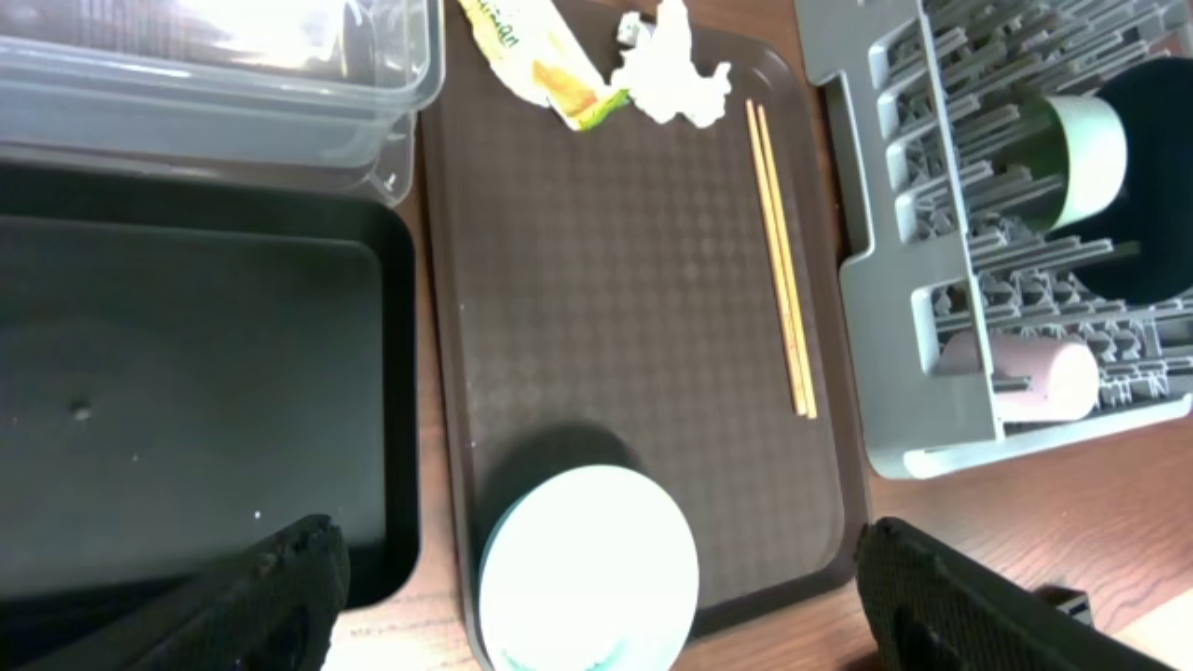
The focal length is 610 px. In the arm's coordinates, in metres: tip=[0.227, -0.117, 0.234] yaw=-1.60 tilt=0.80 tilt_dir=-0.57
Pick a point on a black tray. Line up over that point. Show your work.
Black tray: at (209, 301)
Spot straight below the gripper: (377, 486)
Offset right in the image: about -0.083 m
Offset up in the image: about 0.085 m
Image right, in the arm's axes = (cos(yaw), sin(yaw)) = (cos(-1.60), sin(-1.60)) = (-0.029, -1.000)
Image up, in the arm's axes = (-sin(yaw), cos(yaw)) = (1.000, -0.029)
Move = offset right * image right + offset up * image up = -0.083 * (-0.029, -1.000) + 0.085 * (1.000, -0.029) = (0.087, 0.081) m
Goal = tip + move = (0.227, -0.117) + (0.087, 0.081) = (0.314, -0.036) m
Distance to move = sqrt(0.087^2 + 0.081^2) = 0.119 m
Lined up to begin with (within 0.02 m)? 0.119 >= 0.02, so no
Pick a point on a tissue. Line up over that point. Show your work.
Tissue: at (668, 90)
Spot straight below the gripper: (377, 486)
Offset right in the image: about 0.160 m
Offset up in the image: about 0.256 m
Image right, in the arm's axes = (cos(yaw), sin(yaw)) = (cos(-1.60), sin(-1.60)) = (-0.029, -1.000)
Image up, in the arm's axes = (-sin(yaw), cos(yaw)) = (1.000, -0.029)
Move = offset right * image right + offset up * image up = 0.160 * (-0.029, -1.000) + 0.256 * (1.000, -0.029) = (0.251, -0.167) m
Goal = tip + move = (0.227, -0.117) + (0.251, -0.167) = (0.478, -0.284) m
Distance to move = sqrt(0.251^2 + (-0.167)^2) = 0.301 m
Lined up to begin with (within 0.02 m)? 0.301 >= 0.02, so no
